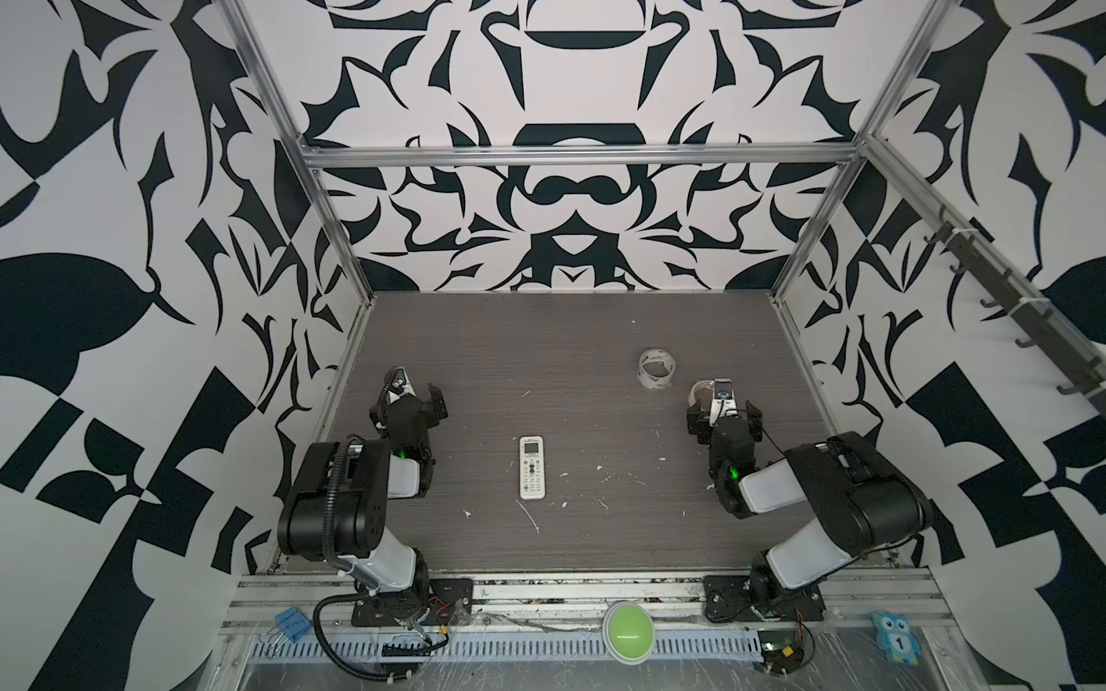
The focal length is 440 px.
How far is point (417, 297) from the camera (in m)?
1.253
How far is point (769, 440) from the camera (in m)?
0.831
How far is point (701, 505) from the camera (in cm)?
86.5
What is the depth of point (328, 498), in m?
0.435
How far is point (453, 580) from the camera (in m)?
0.775
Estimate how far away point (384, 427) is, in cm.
71.5
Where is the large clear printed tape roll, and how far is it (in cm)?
(650, 382), 100.8 cm
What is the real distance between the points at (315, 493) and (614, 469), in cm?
58.8
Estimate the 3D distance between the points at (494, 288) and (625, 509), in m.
0.706
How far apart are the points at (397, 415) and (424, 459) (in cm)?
9.1
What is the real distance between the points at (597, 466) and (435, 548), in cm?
35.0
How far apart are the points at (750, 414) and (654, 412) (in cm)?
22.1
